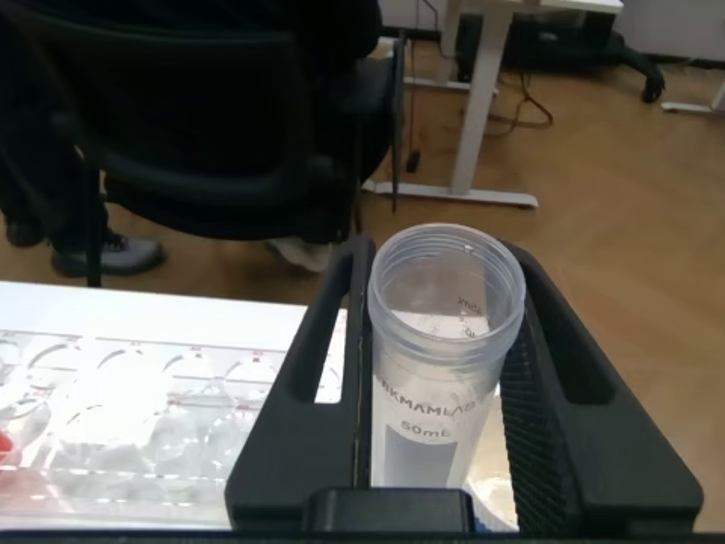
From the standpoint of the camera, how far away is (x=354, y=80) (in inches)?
35.49

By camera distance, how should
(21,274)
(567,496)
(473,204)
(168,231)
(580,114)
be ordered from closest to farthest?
(567,496), (21,274), (168,231), (473,204), (580,114)

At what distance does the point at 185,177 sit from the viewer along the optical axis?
0.888 m

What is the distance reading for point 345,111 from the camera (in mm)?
849

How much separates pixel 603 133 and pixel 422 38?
4.177ft

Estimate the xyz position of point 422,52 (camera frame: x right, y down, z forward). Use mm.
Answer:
(342, -1245, 2767)

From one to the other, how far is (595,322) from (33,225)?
5.233ft

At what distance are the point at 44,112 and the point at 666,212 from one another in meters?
1.960

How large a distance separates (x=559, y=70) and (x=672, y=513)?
118.12 inches

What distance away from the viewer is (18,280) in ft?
4.562

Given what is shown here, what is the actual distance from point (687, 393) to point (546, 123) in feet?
4.702

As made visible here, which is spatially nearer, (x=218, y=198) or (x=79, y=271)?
(x=218, y=198)

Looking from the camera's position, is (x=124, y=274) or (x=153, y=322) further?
(x=124, y=274)

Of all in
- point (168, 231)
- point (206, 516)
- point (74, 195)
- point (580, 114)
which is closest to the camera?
point (206, 516)

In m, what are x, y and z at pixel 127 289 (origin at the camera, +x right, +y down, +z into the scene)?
(-0.649, 0.049, 1.399)

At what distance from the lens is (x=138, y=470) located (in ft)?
1.031

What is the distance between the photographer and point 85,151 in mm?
909

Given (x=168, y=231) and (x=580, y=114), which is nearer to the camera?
(x=168, y=231)

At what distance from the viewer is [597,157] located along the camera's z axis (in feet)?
6.646

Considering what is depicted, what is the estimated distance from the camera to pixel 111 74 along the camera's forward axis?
75.5cm

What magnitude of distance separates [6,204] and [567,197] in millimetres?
1769

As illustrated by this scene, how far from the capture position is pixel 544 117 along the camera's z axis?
226.2 cm

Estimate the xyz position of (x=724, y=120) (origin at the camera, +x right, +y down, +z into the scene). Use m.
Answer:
(1.836, -0.771, 2.360)
